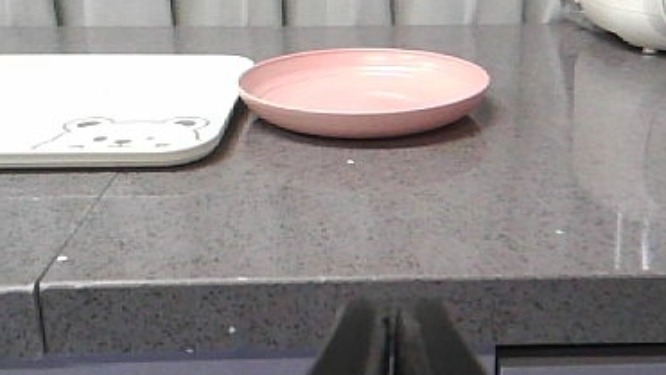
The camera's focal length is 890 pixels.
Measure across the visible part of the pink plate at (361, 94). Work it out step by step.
True span ≈ 18.0 cm
Edge pixels: (241, 94), (485, 94)
Apparent span = 485 − 241 = 244 px
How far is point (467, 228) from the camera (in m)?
0.49
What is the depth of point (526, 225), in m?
0.50
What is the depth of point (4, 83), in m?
0.76
